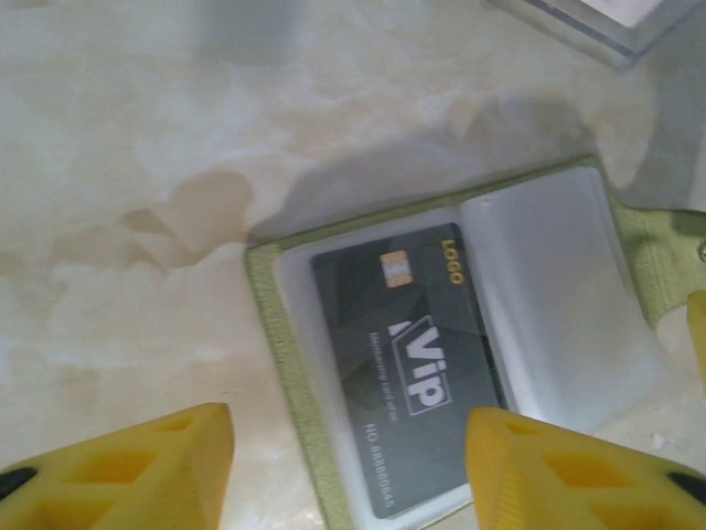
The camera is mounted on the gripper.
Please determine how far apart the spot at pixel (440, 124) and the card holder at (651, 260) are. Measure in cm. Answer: About 11.1 centimeters.
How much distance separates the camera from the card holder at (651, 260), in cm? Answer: Roughly 18.6 centimeters from the viewpoint.
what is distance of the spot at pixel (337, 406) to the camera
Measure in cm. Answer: Roughly 13.4 centimeters from the viewpoint.
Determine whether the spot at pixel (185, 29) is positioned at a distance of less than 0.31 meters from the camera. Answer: Yes.
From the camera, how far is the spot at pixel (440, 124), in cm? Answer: That's 16.5 centimeters.
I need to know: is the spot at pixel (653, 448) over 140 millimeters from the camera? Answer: Yes.
